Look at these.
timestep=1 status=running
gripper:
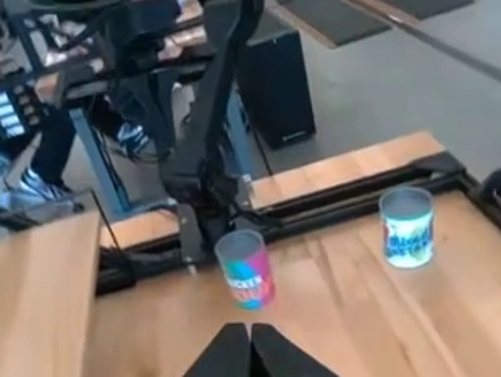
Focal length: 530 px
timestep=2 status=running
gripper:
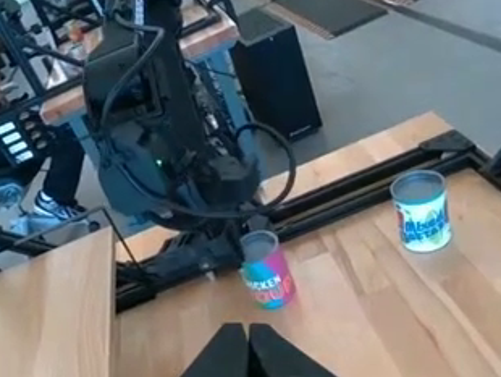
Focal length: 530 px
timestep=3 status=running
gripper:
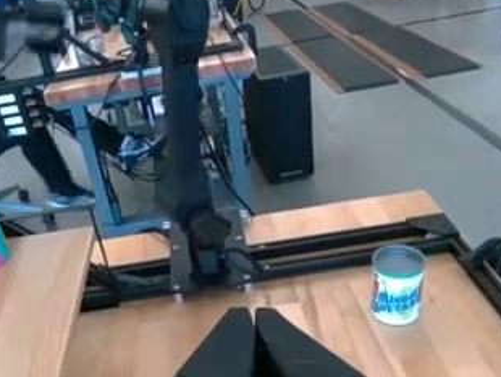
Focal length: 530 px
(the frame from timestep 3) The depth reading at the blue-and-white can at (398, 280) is 65.0 cm.
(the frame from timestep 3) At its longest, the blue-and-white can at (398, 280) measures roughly 10.6 cm.
